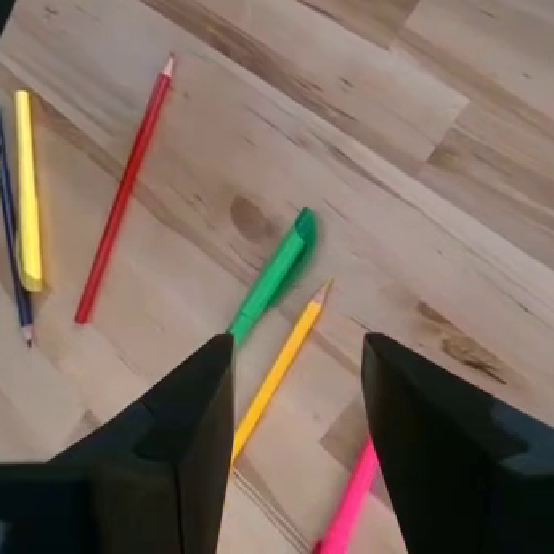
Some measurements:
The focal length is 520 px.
**If this picture were rotated 90 degrees counterclockwise, which of the pink pen at [354, 490] or the green pen at [283, 270] would be further left? Return JSON.**
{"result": "the green pen"}

**When a scanner sweeps this picture from top to bottom, does it reach the green pen at [283, 270] earlier than the pink pen at [354, 490]? Return JSON.**
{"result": "yes"}

